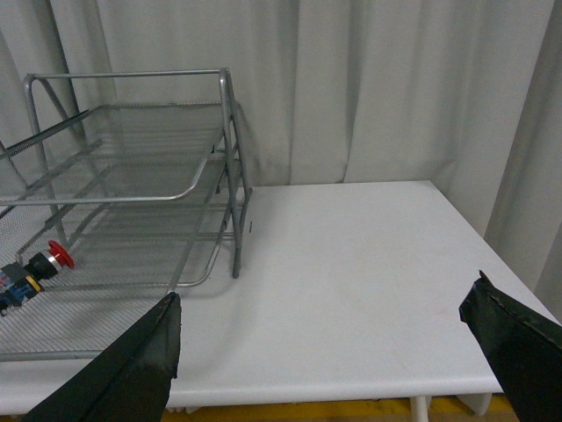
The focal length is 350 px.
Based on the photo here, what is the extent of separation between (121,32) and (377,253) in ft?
1.84

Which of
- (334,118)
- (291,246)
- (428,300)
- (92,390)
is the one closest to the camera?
(92,390)

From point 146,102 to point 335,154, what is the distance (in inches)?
15.15

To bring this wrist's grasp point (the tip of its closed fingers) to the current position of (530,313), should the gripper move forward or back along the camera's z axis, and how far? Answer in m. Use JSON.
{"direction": "back", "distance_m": 0.019}

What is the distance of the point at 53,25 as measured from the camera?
1.914 feet

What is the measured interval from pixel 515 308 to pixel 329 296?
39.6 cm

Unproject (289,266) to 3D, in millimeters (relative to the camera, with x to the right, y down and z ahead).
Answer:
(12, 78, 528)

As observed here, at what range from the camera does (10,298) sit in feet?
1.18

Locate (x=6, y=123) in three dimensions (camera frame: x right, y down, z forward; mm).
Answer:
(-529, -177, 666)

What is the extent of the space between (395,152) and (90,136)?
58.9 centimetres

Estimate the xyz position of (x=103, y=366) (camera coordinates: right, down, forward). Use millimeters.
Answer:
(-36, 31, 70)

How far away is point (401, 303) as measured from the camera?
1.488 feet

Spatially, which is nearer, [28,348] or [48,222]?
[28,348]

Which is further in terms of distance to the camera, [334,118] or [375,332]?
[334,118]

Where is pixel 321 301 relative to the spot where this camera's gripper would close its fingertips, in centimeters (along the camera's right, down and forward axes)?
(4.6, 9.2, 36.1)

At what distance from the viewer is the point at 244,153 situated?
0.71 m

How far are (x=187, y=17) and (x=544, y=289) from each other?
0.87 metres

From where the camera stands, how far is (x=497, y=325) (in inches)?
3.40

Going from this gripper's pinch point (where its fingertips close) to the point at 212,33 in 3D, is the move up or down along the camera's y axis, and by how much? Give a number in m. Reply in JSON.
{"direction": "up", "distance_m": 0.329}

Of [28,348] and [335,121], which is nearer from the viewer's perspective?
[28,348]

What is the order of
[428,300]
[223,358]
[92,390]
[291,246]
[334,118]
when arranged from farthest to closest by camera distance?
[334,118] → [291,246] → [428,300] → [223,358] → [92,390]

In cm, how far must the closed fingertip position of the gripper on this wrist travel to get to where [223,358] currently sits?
32.8

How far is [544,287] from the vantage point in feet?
2.37

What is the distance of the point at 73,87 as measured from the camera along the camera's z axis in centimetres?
63.2

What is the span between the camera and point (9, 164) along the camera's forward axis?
44.7cm

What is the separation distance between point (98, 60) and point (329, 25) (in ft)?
1.33

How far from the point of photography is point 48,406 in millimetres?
62
